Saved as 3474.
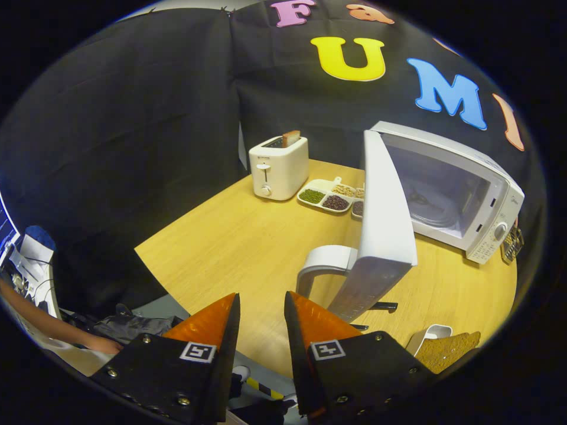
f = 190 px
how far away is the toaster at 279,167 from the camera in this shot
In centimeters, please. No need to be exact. 48 centimeters from the camera.
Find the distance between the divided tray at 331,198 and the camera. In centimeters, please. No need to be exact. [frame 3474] 55 centimeters from the camera.
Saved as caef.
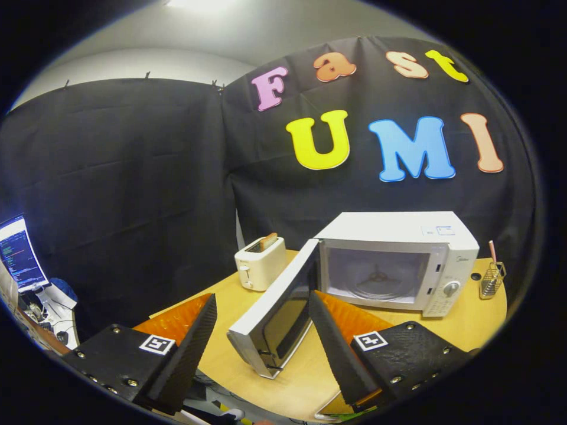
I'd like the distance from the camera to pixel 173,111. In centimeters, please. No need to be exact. 84 centimeters from the camera.
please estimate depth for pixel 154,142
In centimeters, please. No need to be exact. Roughly 77 centimeters.
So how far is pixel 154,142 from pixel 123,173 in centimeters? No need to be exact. About 25 centimeters, straight-line.
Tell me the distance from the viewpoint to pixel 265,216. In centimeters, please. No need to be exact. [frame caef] 111 centimeters from the camera.
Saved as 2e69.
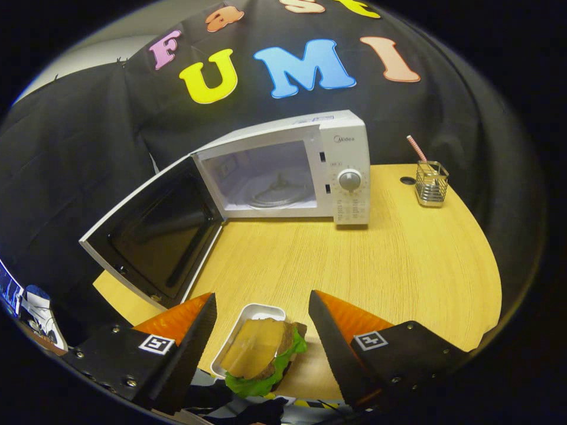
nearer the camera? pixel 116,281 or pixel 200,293 I'd say pixel 200,293.
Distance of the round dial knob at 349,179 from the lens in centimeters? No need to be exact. About 33 centimeters.
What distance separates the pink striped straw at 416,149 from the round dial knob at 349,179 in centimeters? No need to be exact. ~29 centimeters
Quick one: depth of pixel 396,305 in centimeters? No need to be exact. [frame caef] Depth: 39 centimeters.
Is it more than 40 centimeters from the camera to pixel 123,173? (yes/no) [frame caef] yes
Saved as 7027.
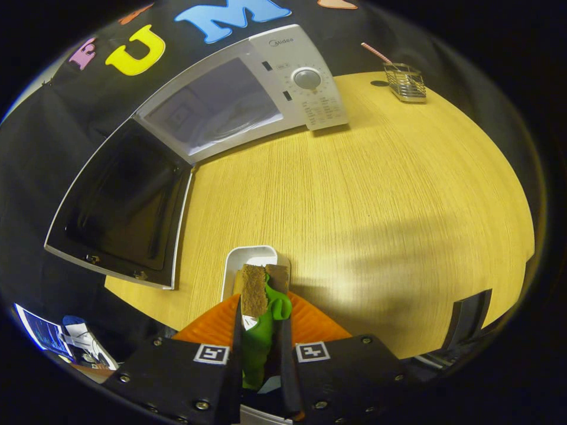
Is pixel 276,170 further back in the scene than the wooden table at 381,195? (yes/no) yes
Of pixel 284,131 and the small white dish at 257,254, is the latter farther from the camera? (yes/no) no
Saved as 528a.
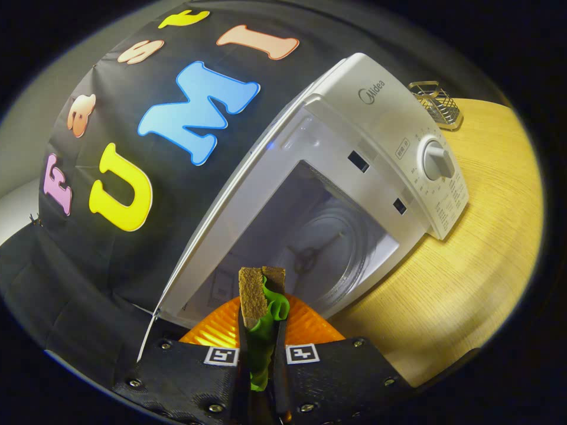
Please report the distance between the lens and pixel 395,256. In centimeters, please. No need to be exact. The depth is 22 centimeters.
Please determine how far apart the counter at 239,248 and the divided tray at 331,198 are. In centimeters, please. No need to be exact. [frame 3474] About 31 centimeters apart.
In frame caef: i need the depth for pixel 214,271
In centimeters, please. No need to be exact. Looks like 102 centimeters.
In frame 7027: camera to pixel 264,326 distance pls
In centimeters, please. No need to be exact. Somewhere near 9 centimeters.
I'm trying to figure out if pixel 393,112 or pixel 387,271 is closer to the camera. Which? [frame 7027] Pixel 387,271 is closer to the camera.
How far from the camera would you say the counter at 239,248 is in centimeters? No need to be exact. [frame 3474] About 41 centimeters.
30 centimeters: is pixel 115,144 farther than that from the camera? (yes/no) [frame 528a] yes
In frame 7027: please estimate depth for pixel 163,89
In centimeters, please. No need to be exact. Its depth is about 23 centimeters.
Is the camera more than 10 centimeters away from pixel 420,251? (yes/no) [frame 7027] yes
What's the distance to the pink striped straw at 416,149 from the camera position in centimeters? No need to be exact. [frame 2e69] Around 40 centimeters.
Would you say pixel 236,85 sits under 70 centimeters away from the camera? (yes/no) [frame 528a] yes
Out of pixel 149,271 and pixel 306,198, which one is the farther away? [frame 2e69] I'd go with pixel 306,198.
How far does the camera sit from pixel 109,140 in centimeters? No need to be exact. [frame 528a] Its depth is about 43 centimeters.
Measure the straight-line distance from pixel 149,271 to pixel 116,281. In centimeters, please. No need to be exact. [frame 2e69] roughly 37 centimeters
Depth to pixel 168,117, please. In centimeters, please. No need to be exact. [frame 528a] Somewhere near 45 centimeters.
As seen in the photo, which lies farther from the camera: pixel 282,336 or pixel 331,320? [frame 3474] I'd go with pixel 282,336.
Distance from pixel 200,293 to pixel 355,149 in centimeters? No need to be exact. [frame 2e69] Looks like 43 centimeters.
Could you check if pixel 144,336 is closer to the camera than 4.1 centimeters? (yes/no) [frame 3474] no
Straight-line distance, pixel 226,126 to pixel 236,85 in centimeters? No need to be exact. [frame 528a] My estimate is 16 centimeters.
